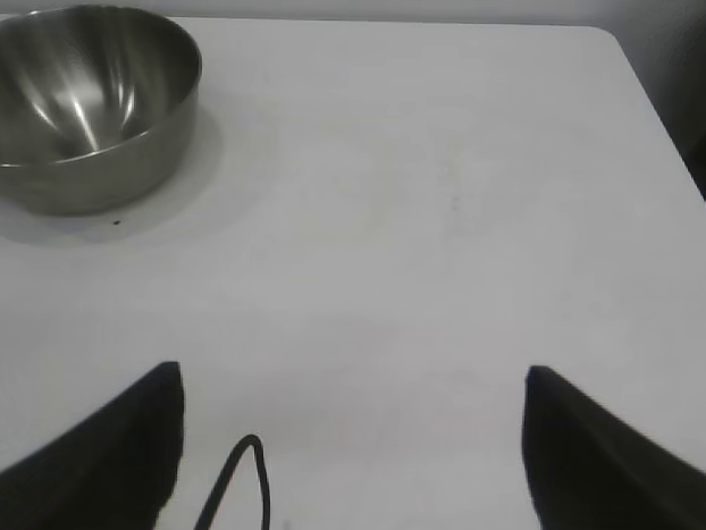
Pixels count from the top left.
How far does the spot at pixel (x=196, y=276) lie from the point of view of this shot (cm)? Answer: It's about 42.8 centimeters away.
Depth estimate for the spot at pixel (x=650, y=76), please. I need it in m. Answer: It's about 0.740 meters away.
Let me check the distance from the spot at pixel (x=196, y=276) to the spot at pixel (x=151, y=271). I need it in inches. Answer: 1.3 inches or so.
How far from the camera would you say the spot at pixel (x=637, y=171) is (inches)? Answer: I'd estimate 19.7 inches.
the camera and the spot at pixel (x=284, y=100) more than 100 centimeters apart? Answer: No.
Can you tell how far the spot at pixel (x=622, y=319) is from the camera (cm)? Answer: Around 40.3 centimeters.
